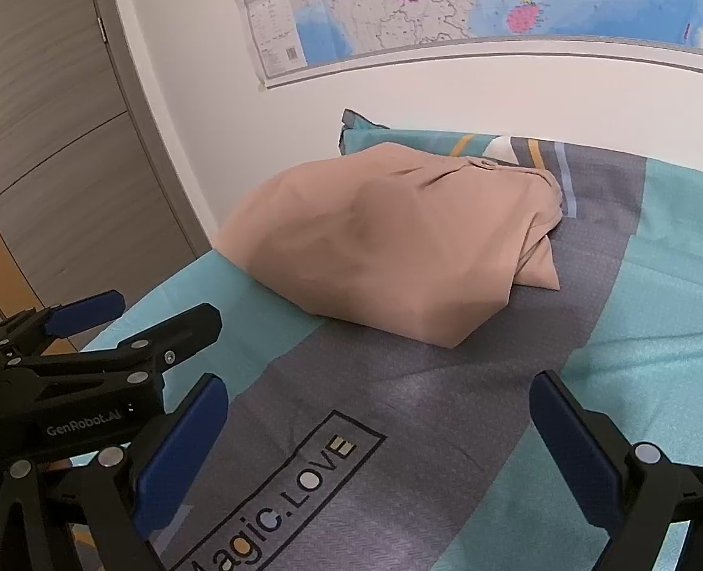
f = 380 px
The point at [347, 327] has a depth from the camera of 0.271 m.
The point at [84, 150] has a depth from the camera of 0.979 m.
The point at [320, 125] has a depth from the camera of 0.599 m.
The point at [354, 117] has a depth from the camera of 0.521 m.
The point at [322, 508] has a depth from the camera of 0.168 m.
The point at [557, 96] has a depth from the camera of 0.294 m.
